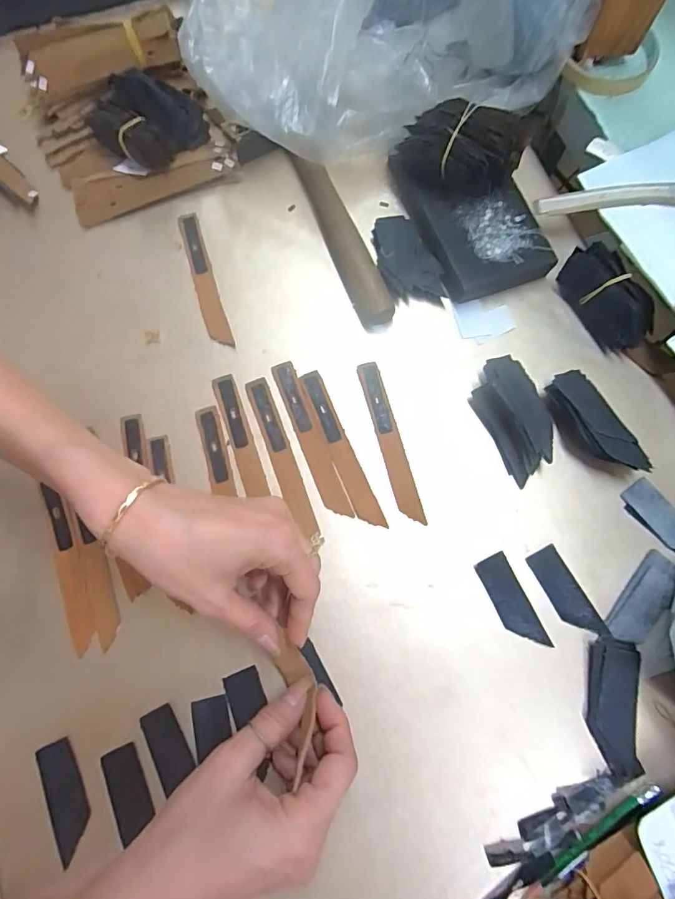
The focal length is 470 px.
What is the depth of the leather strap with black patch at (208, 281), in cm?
37.8
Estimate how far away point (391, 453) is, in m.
0.339
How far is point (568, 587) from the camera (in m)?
0.311
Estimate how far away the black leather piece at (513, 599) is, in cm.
31.1
